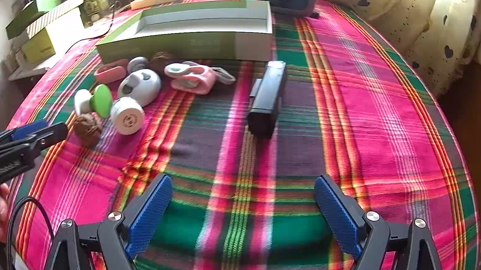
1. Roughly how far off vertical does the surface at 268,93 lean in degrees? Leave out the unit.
83
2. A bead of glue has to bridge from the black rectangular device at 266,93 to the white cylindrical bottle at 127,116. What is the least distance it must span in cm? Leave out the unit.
8.3
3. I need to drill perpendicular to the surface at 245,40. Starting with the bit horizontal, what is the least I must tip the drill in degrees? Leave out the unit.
1
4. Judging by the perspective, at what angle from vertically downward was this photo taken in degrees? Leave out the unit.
37
